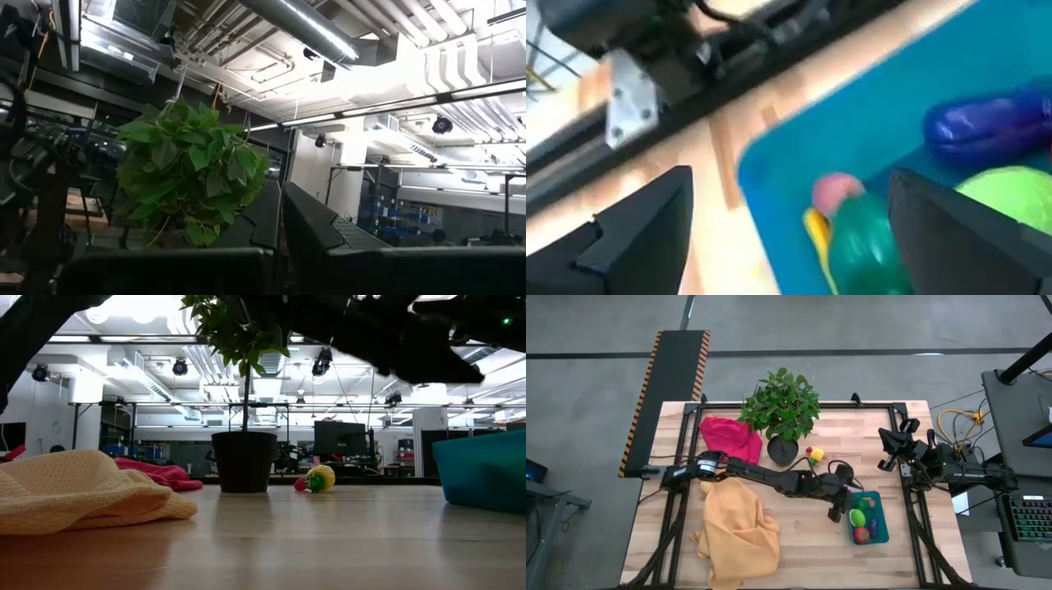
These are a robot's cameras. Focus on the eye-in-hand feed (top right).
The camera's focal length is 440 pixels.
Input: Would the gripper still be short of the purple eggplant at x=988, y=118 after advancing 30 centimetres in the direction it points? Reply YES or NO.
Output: NO
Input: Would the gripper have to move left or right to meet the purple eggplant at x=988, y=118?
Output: right
